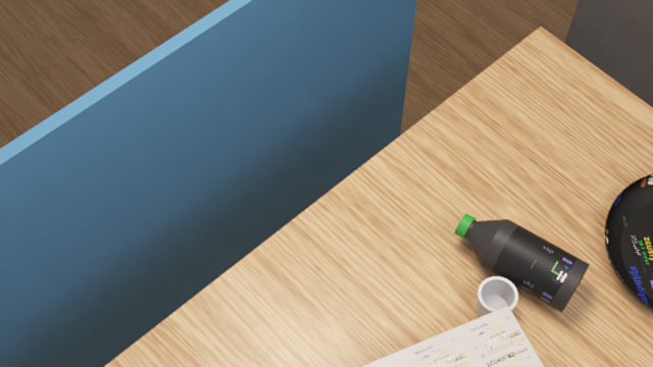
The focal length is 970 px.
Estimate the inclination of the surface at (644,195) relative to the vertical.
60°
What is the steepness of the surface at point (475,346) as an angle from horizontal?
0°
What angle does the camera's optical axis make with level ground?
57°
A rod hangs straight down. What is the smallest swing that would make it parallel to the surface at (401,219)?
90°
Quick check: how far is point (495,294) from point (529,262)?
67 millimetres
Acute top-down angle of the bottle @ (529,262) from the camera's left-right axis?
34°
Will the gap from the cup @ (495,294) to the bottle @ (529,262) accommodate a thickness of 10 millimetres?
No
